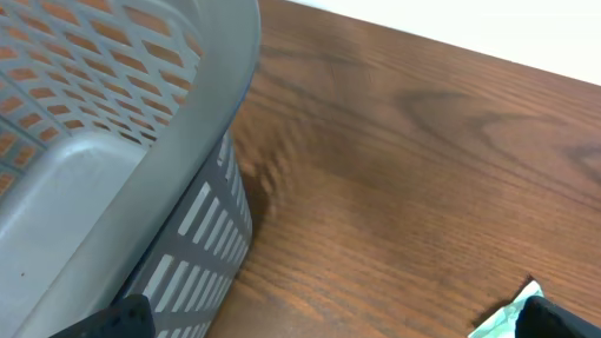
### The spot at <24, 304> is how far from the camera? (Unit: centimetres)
about 37.2 centimetres

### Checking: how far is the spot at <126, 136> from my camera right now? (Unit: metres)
about 0.411 metres

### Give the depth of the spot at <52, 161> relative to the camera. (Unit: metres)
about 0.421 metres

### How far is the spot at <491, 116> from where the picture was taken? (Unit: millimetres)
about 428 millimetres

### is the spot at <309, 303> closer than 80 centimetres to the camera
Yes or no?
yes

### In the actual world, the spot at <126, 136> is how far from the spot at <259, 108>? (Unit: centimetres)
about 14.3 centimetres

